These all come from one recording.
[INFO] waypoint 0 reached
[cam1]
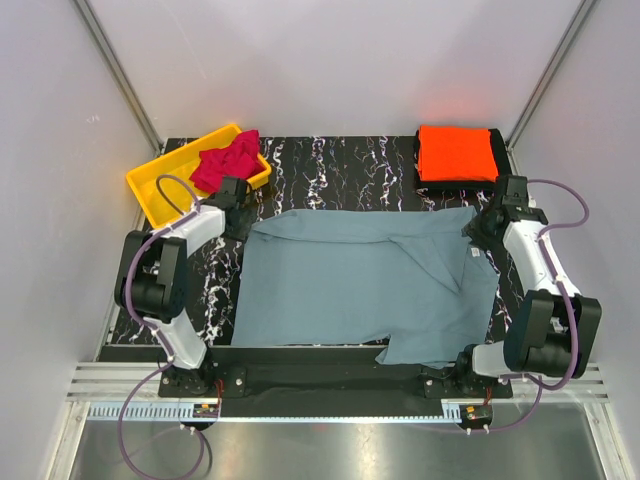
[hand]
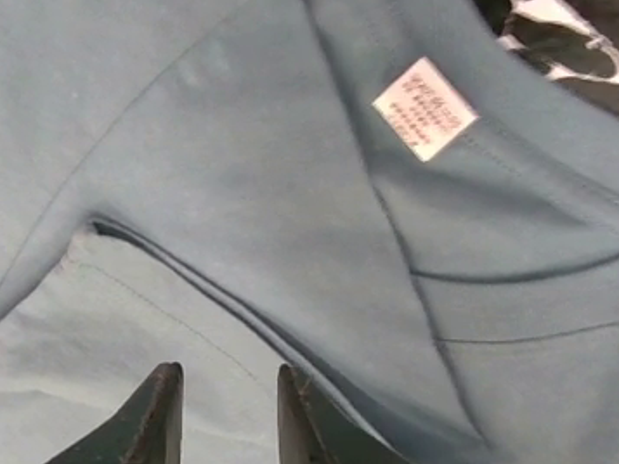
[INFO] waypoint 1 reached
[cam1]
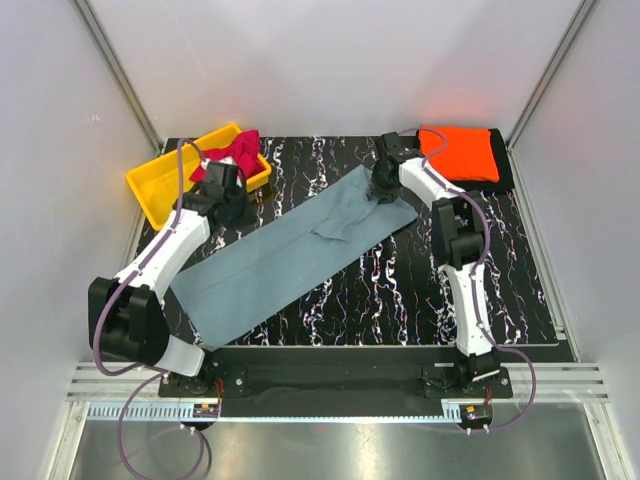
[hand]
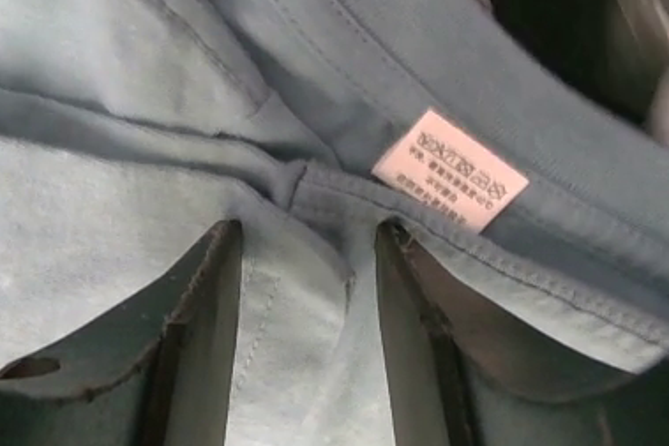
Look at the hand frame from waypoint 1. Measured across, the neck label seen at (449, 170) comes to 1.7 centimetres.
